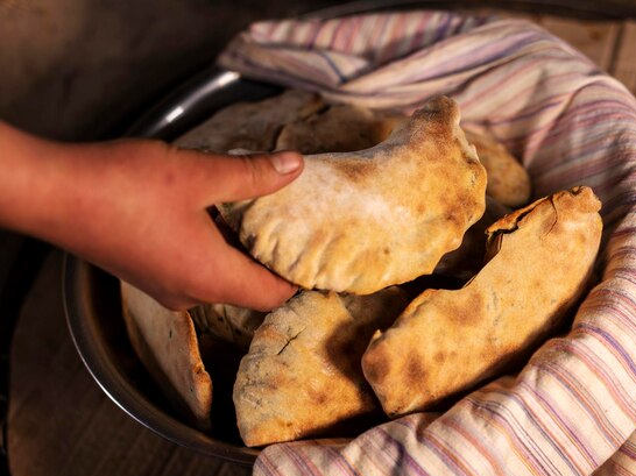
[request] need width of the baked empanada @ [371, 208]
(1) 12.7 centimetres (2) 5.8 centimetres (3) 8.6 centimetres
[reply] 3
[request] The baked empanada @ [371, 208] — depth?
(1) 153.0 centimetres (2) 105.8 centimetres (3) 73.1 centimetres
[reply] 3
